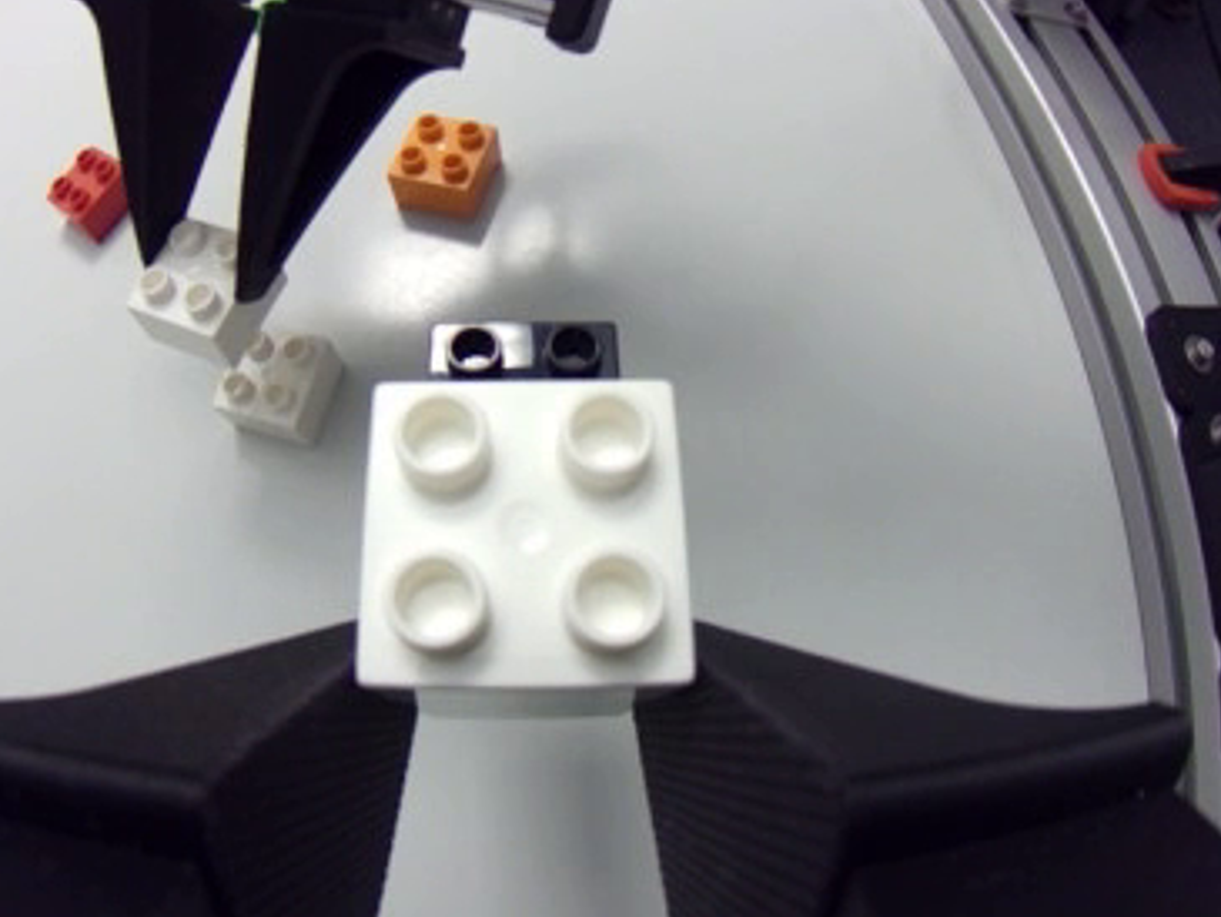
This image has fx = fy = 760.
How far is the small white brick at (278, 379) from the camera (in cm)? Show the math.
True size ≈ 3.2 cm
Opposite edges: (261, 431), (293, 336)
Size in the image = √((293 − 261)² + (431 − 336)²) = 100 px
Distance from the camera = focal length × true size / size in the image = 760 × 3.2 / 100 = 24.3 cm
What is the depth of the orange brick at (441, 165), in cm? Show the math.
True size ≈ 3.6 cm
Opposite edges: (394, 158), (493, 174)
Size in the image = √((493 − 394)² + (174 − 158)²) = 100 px
Distance from the camera = focal length × true size / size in the image = 760 × 3.6 / 100 = 27.4 cm
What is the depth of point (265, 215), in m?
0.166
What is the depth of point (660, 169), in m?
0.272
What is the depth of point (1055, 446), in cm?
22.3
